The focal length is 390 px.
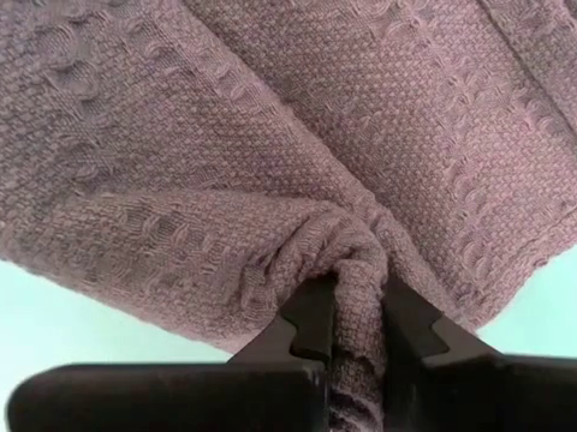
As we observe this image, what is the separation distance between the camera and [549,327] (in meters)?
0.146

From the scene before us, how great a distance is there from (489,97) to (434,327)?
97 mm

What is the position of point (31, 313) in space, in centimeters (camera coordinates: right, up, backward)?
(-10.3, -4.0, -16.1)

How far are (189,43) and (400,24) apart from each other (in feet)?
0.212

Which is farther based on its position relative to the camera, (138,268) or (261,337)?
(138,268)

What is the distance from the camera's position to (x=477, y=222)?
12.9 cm

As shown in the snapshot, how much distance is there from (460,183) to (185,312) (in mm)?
96

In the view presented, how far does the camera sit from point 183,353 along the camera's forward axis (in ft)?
0.532

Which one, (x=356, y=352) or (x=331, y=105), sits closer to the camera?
(x=356, y=352)

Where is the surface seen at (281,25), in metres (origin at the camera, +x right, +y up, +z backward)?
(-0.002, 0.058, -0.119)

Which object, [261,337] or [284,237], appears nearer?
[261,337]

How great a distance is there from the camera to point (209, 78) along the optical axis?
11.4 cm

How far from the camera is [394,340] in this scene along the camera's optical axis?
0.075m

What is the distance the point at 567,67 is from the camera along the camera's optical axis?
12.7 centimetres

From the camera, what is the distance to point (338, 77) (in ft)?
0.402

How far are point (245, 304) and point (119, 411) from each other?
73 mm

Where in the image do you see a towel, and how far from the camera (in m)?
(278, 143), 0.118 m

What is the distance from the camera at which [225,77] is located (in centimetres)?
11.5
